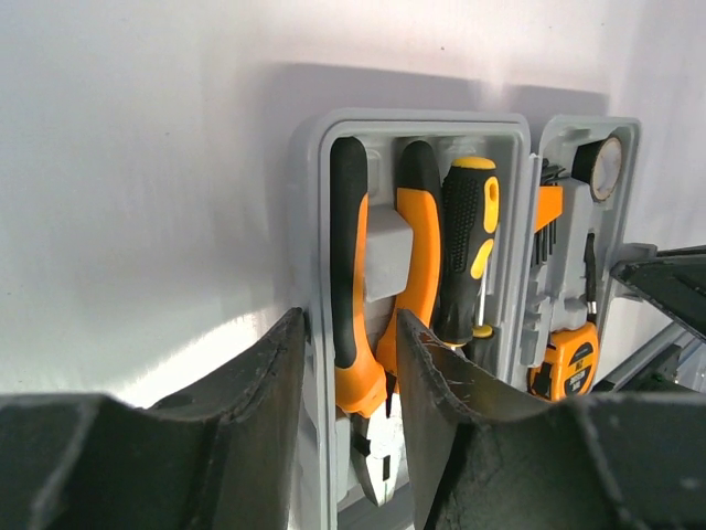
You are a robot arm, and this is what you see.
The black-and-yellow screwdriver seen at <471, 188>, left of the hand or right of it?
right

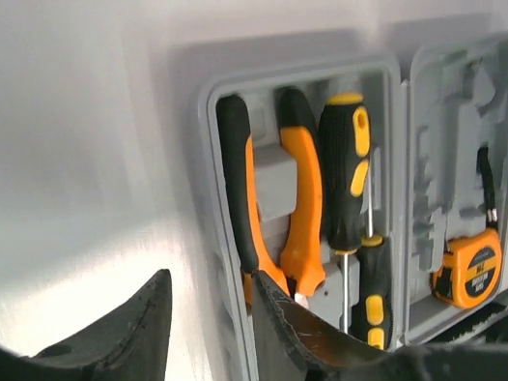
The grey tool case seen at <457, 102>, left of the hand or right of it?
right

